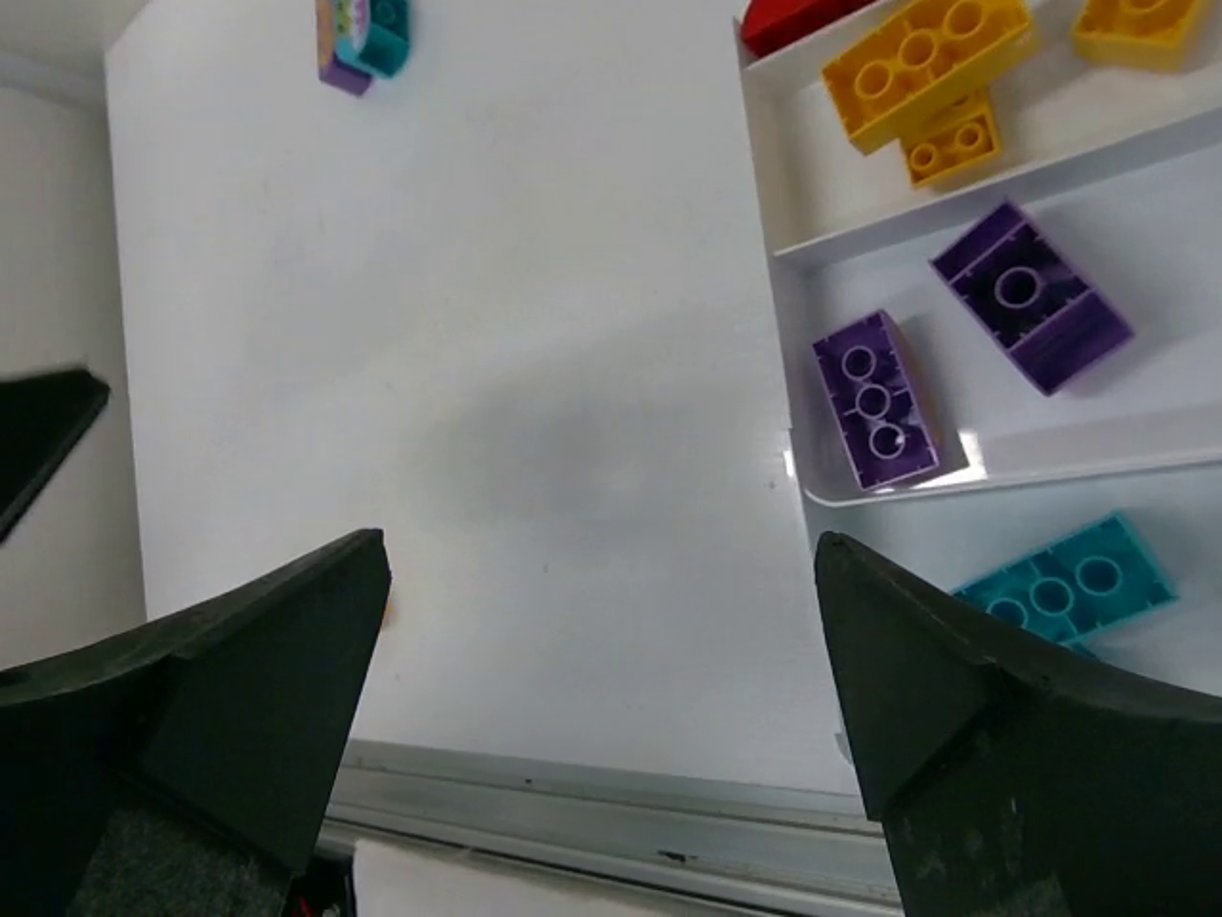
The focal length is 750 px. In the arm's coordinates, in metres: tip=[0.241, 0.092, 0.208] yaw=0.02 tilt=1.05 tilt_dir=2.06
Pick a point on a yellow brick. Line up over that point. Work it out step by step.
Yellow brick: at (940, 48)
Spot straight below the gripper: (909, 506)
Gap right in the picture ≈ 0.026 m
Gap up in the picture ≈ 0.156 m
Picture right, in the arm's axes = (cos(yaw), sin(yaw)) = (cos(0.02), sin(0.02)) = (1.000, 0.020)
Picture up, in the arm's axes = (-sin(yaw), cos(yaw)) = (-0.020, 1.000)
Move = gap right · picture right + gap up · picture up = 0.026 · (1.000, 0.020) + 0.156 · (-0.020, 1.000) = (0.023, 0.157) m
Target = tip + move = (0.241, 0.092) + (0.023, 0.157) = (0.264, 0.249) m
Length of the move = √(0.023² + 0.157²) = 0.159 m
Lined up to begin with (within 0.02 m)? 0.159 ≥ 0.02, so no
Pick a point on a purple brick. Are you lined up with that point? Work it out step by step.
Purple brick: at (1045, 316)
Spot straight below the gripper: (909, 506)
Gap right in the picture ≈ 0.054 m
Gap up in the picture ≈ 0.065 m
Picture right, in the arm's axes = (cos(yaw), sin(yaw)) = (cos(0.02), sin(0.02)) = (1.000, 0.020)
Picture up, in the arm's axes = (-sin(yaw), cos(yaw)) = (-0.020, 1.000)
Move = gap right · picture right + gap up · picture up = 0.054 · (1.000, 0.020) + 0.065 · (-0.020, 1.000) = (0.053, 0.066) m
Target = tip + move = (0.241, 0.092) + (0.053, 0.066) = (0.294, 0.158) m
Length of the move = √(0.053² + 0.066²) = 0.085 m
Lined up (within 0.02 m)? 0.085 ≥ 0.02, so no
